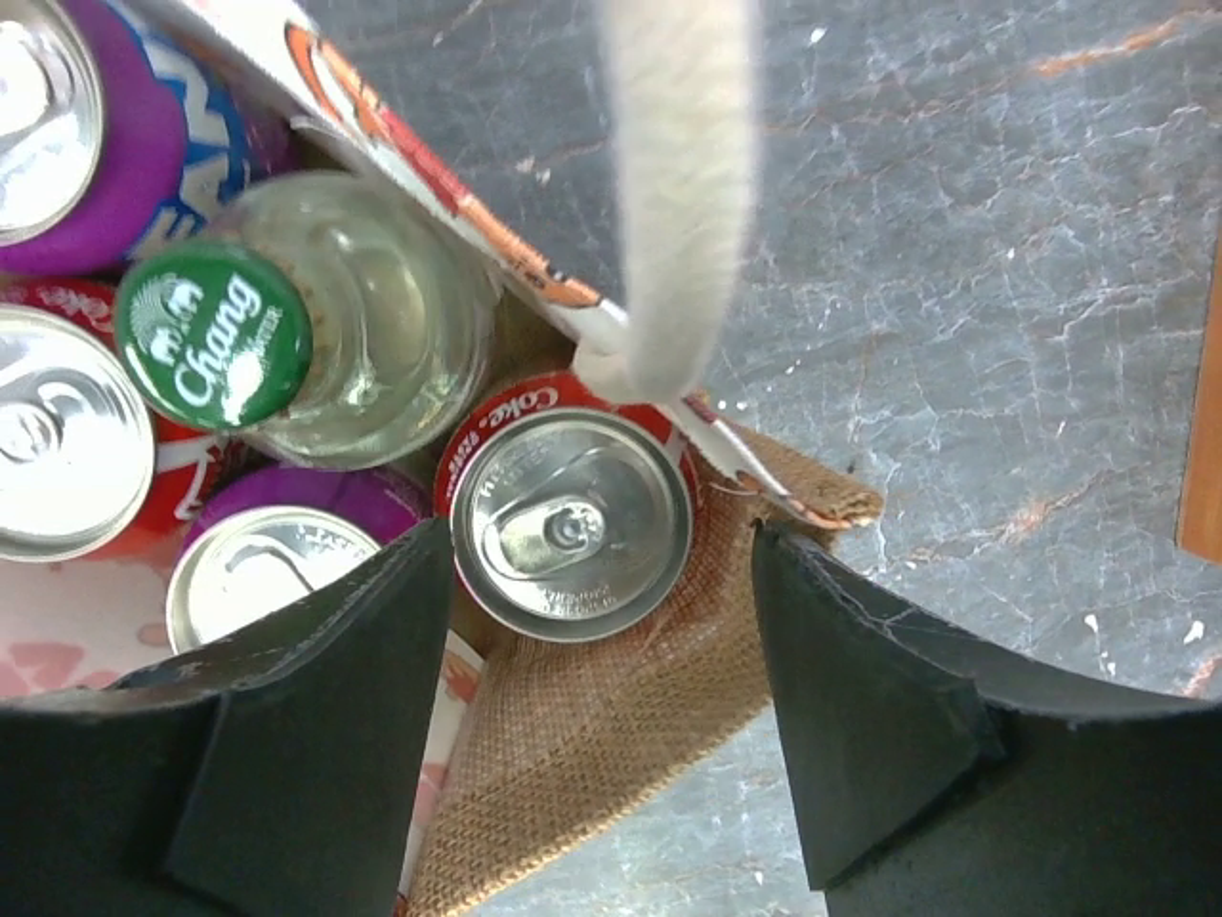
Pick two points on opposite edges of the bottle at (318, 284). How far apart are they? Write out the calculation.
Physical size ≈ 5.9 cm
Opposite edges: (259, 447), (358, 178)
Size in the image = √((358 − 259)² + (447 − 178)²) = 287 px
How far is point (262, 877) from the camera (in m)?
0.07
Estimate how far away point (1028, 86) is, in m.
0.27
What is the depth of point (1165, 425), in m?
0.29
